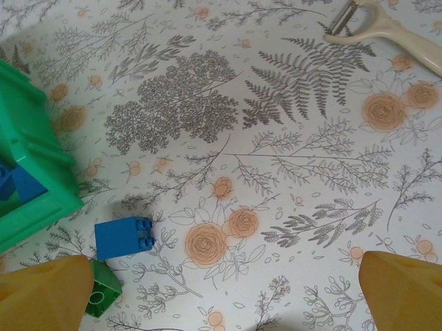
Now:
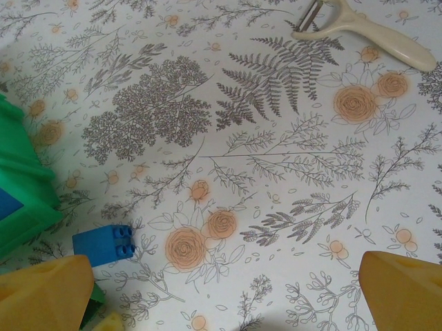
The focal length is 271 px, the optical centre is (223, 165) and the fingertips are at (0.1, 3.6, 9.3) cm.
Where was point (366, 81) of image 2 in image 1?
[396, 90]
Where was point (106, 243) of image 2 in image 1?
[127, 234]
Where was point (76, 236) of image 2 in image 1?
[98, 226]
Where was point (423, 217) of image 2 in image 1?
out of view
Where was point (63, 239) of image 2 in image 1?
[82, 227]
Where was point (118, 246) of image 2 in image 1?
[140, 238]
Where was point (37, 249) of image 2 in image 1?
[55, 235]
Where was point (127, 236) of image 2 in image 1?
[148, 228]
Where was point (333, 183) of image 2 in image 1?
[357, 189]
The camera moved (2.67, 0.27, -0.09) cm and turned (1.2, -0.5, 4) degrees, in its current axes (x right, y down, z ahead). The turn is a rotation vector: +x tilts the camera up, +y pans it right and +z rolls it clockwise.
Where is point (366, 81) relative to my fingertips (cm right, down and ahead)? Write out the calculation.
Match in image 1: (396, 90)
Lens distortion: small
Corrected for the turn = (396, 90) rotated by (-1.2, 0.5, -4) degrees = (393, 84)
Shift in x = 393 - 366 = 27 px
Pixels from centre = 393 - 223 = 170 px
Depth = (focal length * move right - pixels from centre * move ahead) / shift = (271 * 2.67 - 170 * (-0.09)) / 27 = (723.57 - (-15.3)) / 27 = 738.87 / 27 = 27.4 cm
Right of the camera ≈ 14.7 cm
Down from the camera ≈ -8.6 cm
Offset = (right, down, depth) - fingertips = (14.7, -8.6, 27.4) - (0.1, 3.6, 9.3) = (14.6, -12.2, 18.1) cm
Is that point where the fingertips would close? no
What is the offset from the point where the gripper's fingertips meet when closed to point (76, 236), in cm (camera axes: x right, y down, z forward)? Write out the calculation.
Match in image 1: (98, 226)
Lens distortion: small
Corrected for the turn = (98, 226) rotated by (-1.2, 0.5, -4) degrees = (105, 240)
Shift in x = 105 - 76 = 29 px
Pixels from centre = 105 - 223 = -118 px
Depth = (focal length * move right - pixels from centre * move ahead) / shift = (271 * 2.67 - (-118) * (-0.09)) / 29 = (723.57 - 10.62) / 29 = 712.95 / 29 = 24.6 cm
Right of the camera ≈ -13.5 cm
Down from the camera ≈ 6.6 cm
Offset = (right, down, depth) - fingertips = (-13.5, 6.6, 24.6) - (0.1, 3.6, 9.3) = (-13.6, 3.0, 15.3) cm
Is that point where the fingertips would close? no
